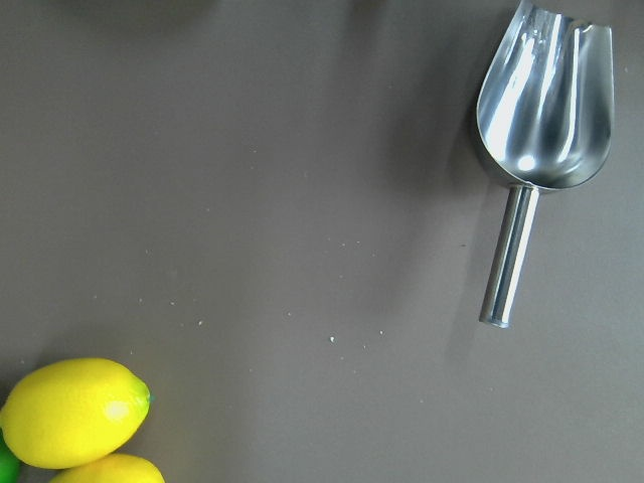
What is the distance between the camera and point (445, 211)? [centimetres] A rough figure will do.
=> That's 35 cm.
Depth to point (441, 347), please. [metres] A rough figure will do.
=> It's 0.36 m away.
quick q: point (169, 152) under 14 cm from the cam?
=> Nope
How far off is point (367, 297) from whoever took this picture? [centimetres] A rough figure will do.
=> Close to 35 cm.
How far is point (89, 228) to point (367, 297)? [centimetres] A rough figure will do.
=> My estimate is 21 cm.
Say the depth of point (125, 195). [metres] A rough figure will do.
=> The camera is 0.34 m from point (125, 195).
